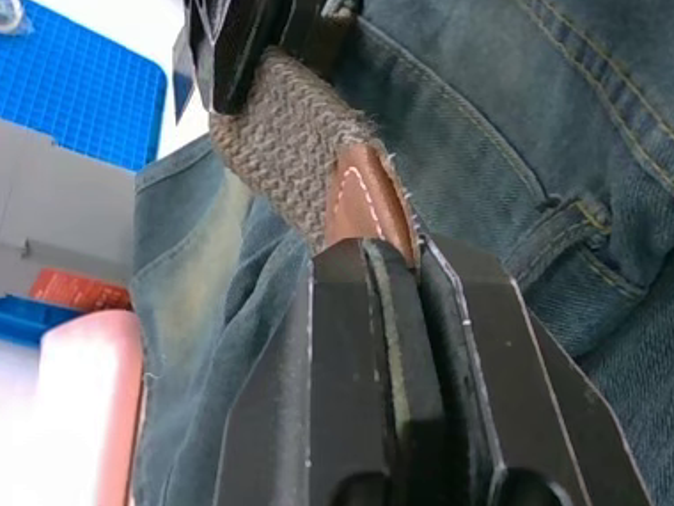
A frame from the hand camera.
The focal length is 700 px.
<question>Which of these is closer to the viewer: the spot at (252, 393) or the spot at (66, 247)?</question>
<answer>spot at (252, 393)</answer>
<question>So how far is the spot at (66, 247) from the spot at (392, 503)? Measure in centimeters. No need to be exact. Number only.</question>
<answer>49</answer>
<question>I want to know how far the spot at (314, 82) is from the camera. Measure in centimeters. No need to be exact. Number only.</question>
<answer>15</answer>
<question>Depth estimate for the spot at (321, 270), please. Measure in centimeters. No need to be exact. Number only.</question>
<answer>7</answer>
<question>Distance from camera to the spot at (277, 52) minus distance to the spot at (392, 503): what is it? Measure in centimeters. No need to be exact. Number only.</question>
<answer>10</answer>
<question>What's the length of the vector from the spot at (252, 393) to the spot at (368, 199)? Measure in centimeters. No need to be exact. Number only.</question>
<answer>4</answer>
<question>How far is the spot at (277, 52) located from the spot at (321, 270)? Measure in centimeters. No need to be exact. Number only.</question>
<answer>10</answer>
